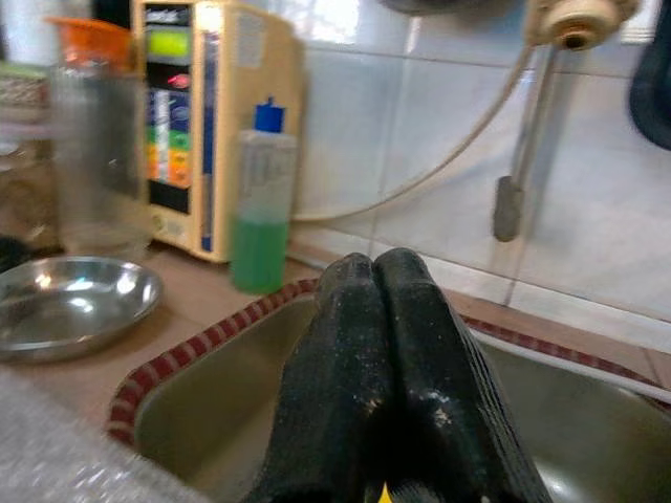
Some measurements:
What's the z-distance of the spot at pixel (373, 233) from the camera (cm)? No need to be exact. 59
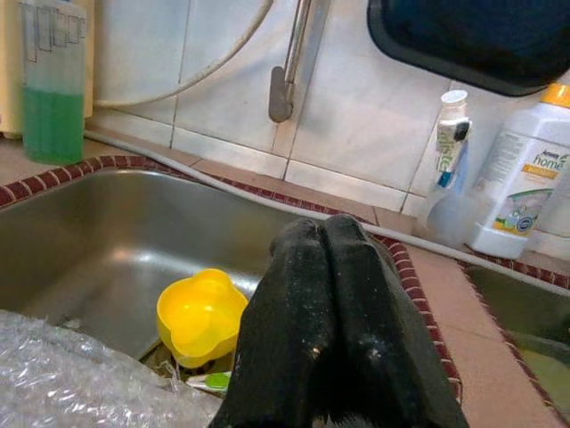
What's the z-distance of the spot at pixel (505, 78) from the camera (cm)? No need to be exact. 46
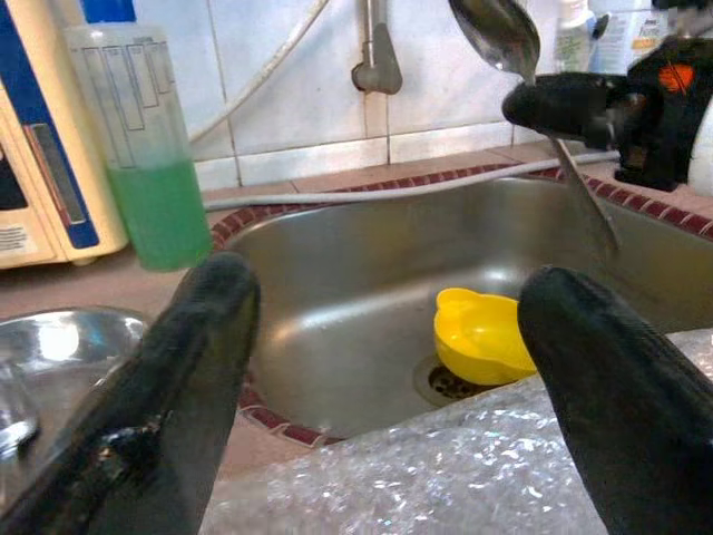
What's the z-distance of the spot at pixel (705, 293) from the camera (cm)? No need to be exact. 39
